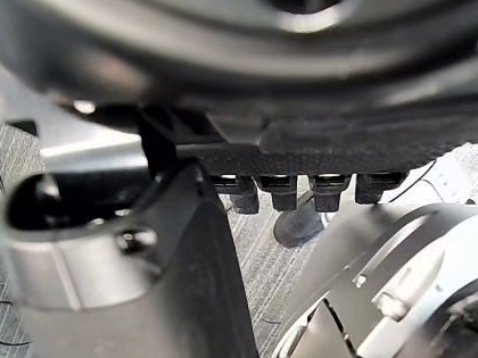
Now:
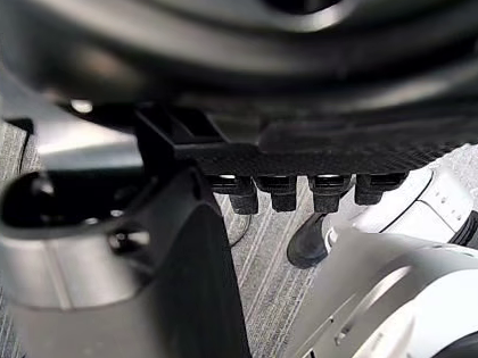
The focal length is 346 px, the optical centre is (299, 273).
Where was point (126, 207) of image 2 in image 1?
on the gripper
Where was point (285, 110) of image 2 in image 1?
on the gripper
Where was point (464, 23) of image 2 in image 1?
on the gripper
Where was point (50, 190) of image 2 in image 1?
on the gripper
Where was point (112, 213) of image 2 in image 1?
on the gripper
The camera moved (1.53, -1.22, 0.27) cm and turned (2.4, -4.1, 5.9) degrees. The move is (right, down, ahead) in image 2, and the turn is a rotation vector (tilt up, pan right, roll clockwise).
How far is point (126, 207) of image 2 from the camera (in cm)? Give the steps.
In image 1: it moves with the camera, so can't triangulate
Depth by eye ~ 4.9 cm
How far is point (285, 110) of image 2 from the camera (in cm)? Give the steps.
In image 1: it moves with the camera, so can't triangulate
Depth by eye ~ 4.8 cm
